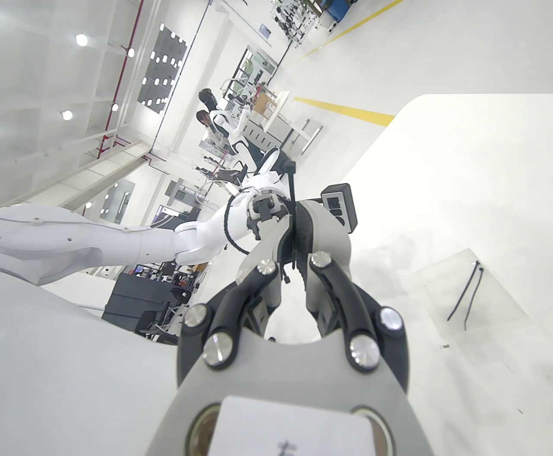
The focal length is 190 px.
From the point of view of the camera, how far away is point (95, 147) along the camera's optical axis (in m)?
5.425

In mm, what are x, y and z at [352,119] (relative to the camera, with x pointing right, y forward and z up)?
(654, 2119, 1038)

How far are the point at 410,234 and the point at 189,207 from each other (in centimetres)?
660.9

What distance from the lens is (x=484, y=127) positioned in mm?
365

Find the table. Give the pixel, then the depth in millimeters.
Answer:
(453, 173), 371 millimeters

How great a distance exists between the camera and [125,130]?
5.775m

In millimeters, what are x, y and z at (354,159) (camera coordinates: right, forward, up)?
(560, 1766, 490)

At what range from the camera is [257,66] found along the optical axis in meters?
5.702

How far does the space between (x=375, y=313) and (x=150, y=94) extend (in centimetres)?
766.2

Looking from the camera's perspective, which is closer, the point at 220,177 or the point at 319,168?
the point at 319,168

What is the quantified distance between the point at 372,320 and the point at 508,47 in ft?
6.058

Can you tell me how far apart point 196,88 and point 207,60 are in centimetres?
82.1

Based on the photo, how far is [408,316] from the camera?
0.326 meters

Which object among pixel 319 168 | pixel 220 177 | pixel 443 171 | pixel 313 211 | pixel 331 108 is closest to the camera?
pixel 313 211

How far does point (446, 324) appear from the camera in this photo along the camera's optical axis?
28.4 centimetres

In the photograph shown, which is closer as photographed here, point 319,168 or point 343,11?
point 319,168

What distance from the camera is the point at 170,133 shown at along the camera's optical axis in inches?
235.53

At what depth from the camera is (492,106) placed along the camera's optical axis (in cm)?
37.1

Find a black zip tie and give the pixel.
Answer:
[291, 189]
